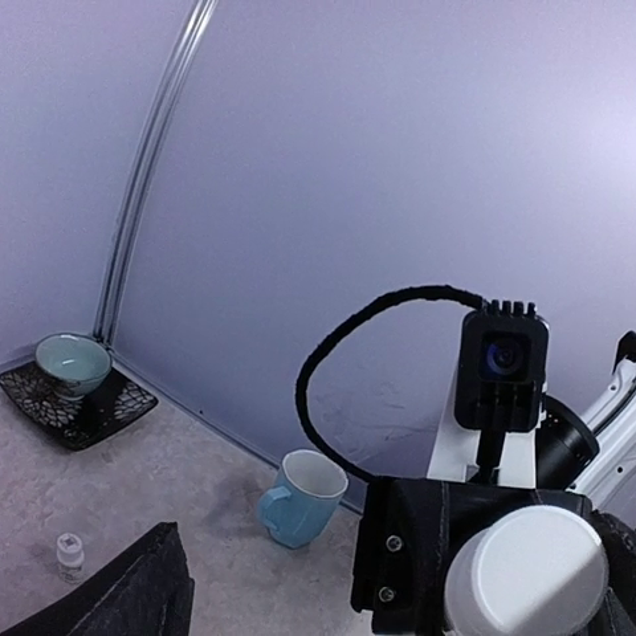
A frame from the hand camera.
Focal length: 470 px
Question: Is the pale blue mug located on the left relative to the gripper in this image? (yes/no)
Answer: Yes.

Question: Looking at the image, is the small white vial situated on the gripper's left or right?
Answer: Left.

Question: Would you say the white cap at pixel 530,577 is less than 2.1 centimetres from the gripper's fingertips? (yes/no)
Answer: No.

Question: how far is the small white vial in front of gripper along the direction its pointing
Answer: 15.2 centimetres.

Question: Quick check: fingertips to the pale blue mug, along the approach axis, how far?
Answer: 29.4 centimetres.

